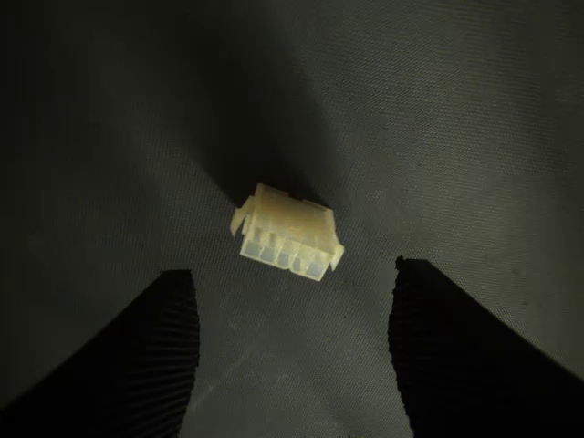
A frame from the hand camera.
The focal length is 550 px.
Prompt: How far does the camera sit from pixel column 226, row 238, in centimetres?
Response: about 17.0 centimetres

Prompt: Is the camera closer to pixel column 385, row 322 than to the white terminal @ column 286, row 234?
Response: no

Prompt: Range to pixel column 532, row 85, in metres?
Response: about 0.149 metres

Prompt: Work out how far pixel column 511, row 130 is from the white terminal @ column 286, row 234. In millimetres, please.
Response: about 69 millimetres

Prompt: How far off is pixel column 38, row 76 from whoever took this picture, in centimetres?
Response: about 14.8 centimetres

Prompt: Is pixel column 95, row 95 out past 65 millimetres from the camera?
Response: yes

